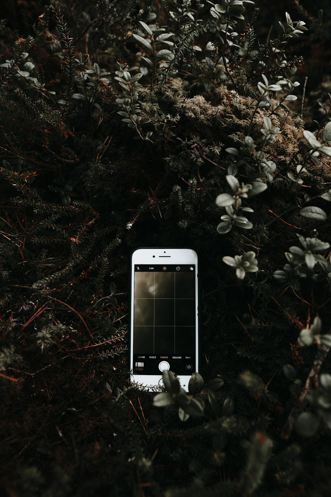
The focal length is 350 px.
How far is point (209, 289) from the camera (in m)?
0.346
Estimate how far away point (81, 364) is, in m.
0.307
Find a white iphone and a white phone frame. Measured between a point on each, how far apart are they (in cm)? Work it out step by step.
White iphone: pixel (164, 314), depth ≈ 33.9 cm
White phone frame: pixel (162, 259), depth ≈ 34.6 cm
Offset in the image plane ≈ 5.3 cm
Depth offset = 34.6 − 33.9 = 0.7 cm
Straight-line distance = √(offset in the image plane² + depth offset²) = √(5.3² + 0.7²) = 5.3 cm
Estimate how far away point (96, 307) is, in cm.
32.8
